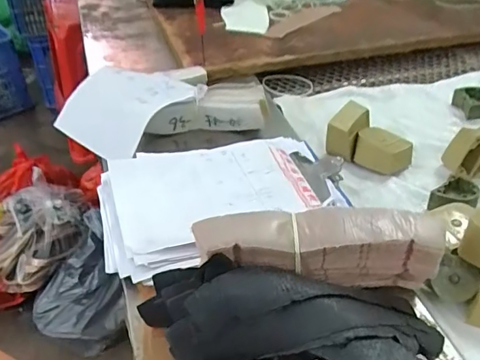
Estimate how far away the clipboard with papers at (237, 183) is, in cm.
47.5
